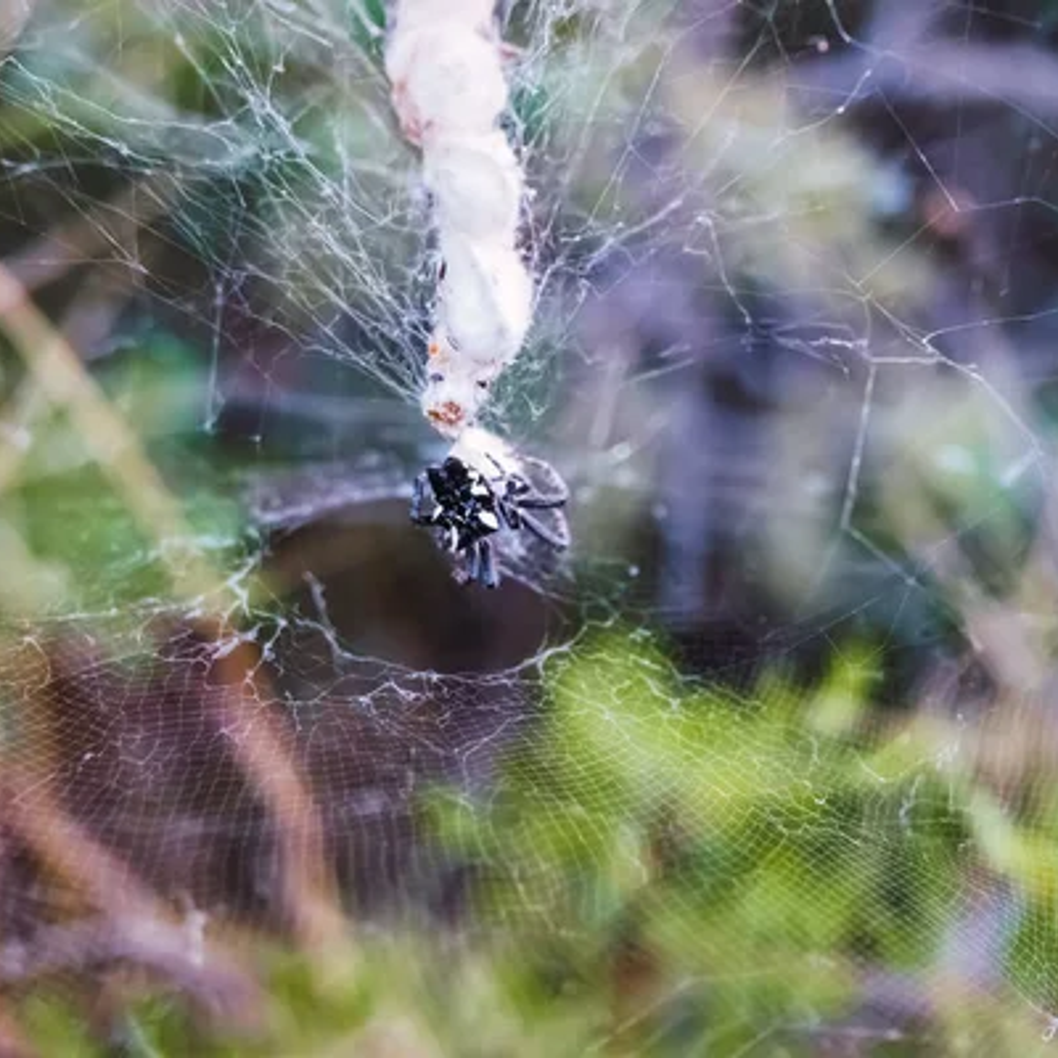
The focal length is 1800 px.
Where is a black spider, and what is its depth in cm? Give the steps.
Pixel: (480, 511)
Edge pixels: (413, 498), (567, 540)
Apparent size = √((567 − 413)² + (540 − 498)²) = 160 px
Real size ≈ 1.3 cm
Distance = focal length × real size / apparent size = 1800 × 1.3 / 160 = 14.6 cm
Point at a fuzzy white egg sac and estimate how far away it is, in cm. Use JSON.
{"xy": [485, 300], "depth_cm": 13.2}
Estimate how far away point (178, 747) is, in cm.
13.0
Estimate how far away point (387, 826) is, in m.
0.125
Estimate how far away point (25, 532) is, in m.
0.147
